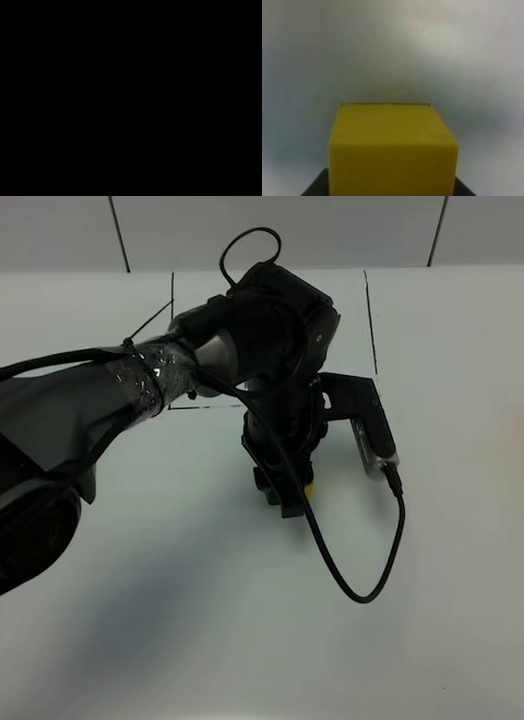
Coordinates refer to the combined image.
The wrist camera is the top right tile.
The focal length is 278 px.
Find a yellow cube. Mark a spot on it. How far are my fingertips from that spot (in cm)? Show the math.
Where the fingertips would meet: pixel (386, 180), depth: about 12.4 cm
Yellow cube: pixel (391, 160), depth: about 8.9 cm
Forward = object depth - fingertip depth = 8.9 - 12.4 = -3.5 cm
Right of the fingertips: about 0.1 cm
Down from the fingertips: about -1.5 cm
Distance = sqrt(forward^2 + right^2 + down^2) = sqrt((-3.5)^2 + 0.1^2 + (-1.5)^2) = 3.8 cm
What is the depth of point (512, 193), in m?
0.163
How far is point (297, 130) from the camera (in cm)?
14.4
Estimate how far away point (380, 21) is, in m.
0.122
